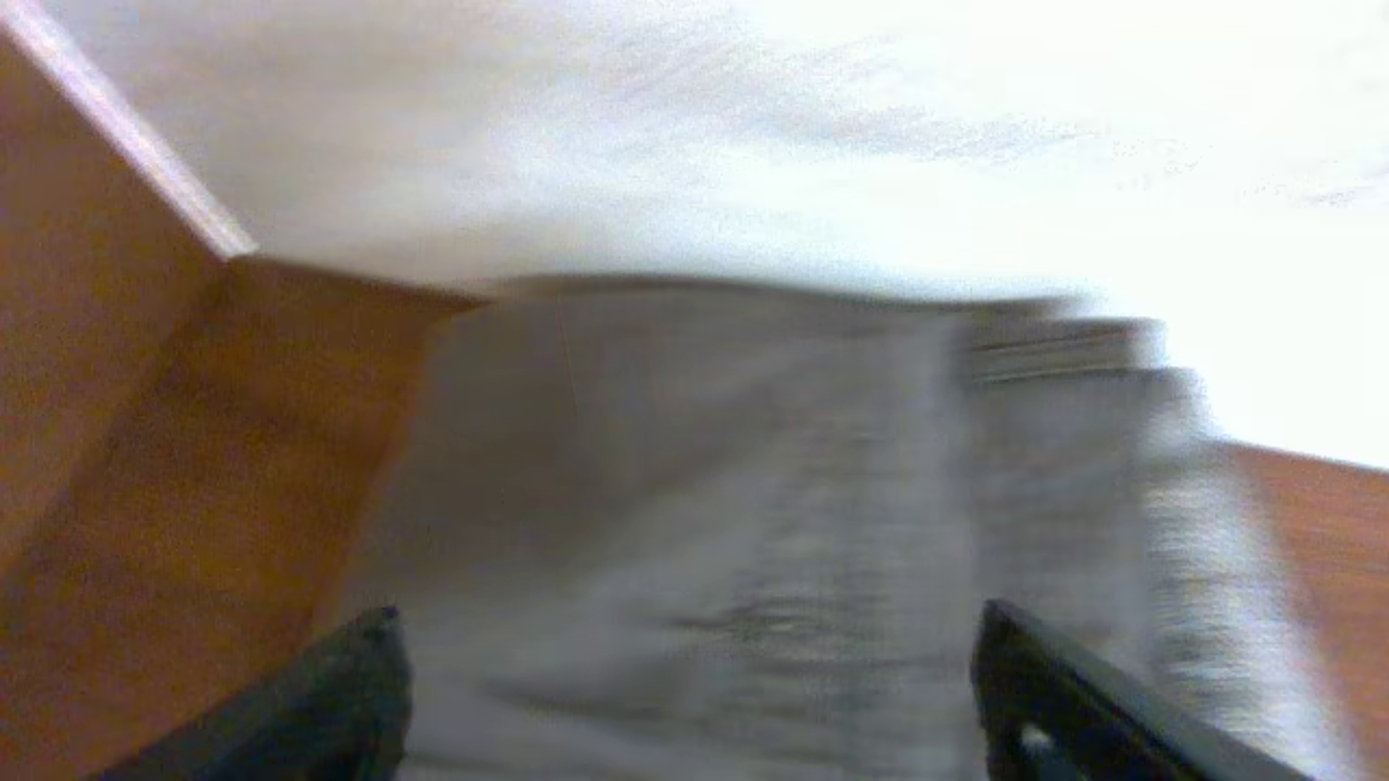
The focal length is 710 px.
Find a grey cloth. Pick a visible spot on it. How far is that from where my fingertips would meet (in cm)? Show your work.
Where the fingertips would meet: pixel (690, 641), depth ~ 9.5 cm
Grey cloth: pixel (730, 484), depth ~ 26.0 cm
Forward = object depth - fingertip depth = 26.0 - 9.5 = 16.5 cm
Right of the fingertips ~ 1.3 cm
Down from the fingertips ~ 0.0 cm
Distance = sqrt(forward**2 + right**2 + down**2) = sqrt(16.5**2 + 1.3**2 + 0.0**2) = 16.6 cm
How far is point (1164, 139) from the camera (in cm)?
18.5
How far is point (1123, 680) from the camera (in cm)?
6.9
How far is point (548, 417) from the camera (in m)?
0.28
